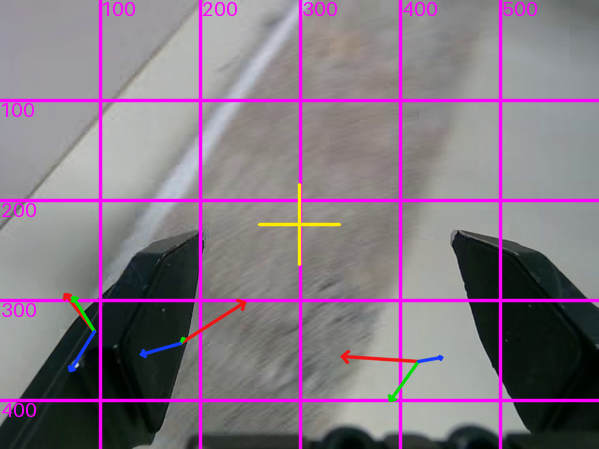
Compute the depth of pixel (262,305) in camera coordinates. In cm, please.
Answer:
16.2 centimeters
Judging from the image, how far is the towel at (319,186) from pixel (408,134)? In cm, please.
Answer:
6.6 centimeters
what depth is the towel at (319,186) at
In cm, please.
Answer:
19.1 centimeters
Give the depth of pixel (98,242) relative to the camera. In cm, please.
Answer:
17.0 centimeters
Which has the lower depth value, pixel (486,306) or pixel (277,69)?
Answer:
Pixel (486,306)
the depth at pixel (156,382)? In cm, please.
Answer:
7.0 centimeters
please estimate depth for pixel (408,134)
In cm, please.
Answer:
21.3 centimeters
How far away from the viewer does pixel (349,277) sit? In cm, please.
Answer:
17.2 centimeters
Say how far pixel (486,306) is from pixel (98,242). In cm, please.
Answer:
16.1 centimeters
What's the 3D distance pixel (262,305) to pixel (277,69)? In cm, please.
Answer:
14.6 centimeters
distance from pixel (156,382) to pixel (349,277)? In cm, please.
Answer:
11.4 centimeters
